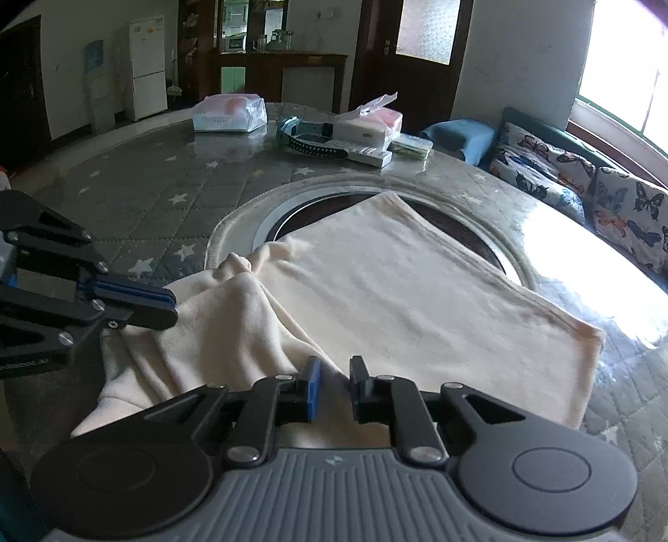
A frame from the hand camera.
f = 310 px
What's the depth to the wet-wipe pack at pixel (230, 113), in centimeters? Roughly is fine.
~47 centimeters
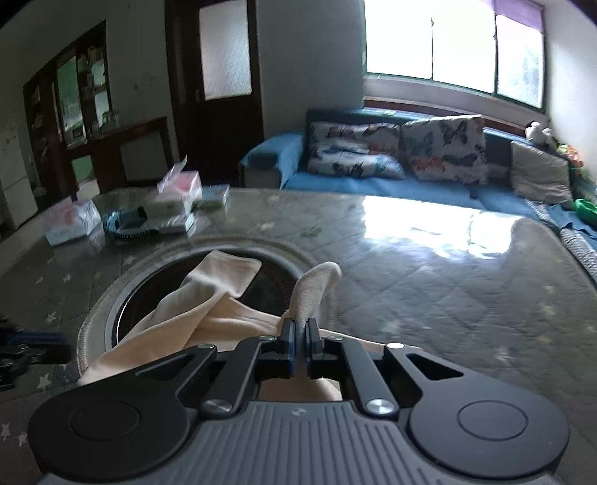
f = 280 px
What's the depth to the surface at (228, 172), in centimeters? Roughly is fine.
~239 centimeters
